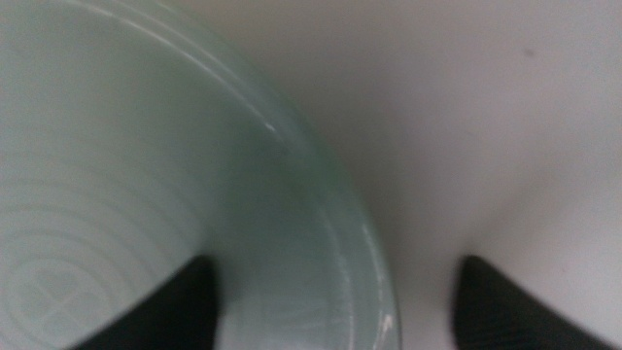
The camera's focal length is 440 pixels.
Measured from the camera, pixel 405,125 is 11.3 cm away.
The camera is separated from pixel 120,219 by 12.1 cm.
From the viewpoint of this photo, pixel 275,128 is 11.2 cm away.
The distance between the lens and pixel 143,325 is 8.2 cm.
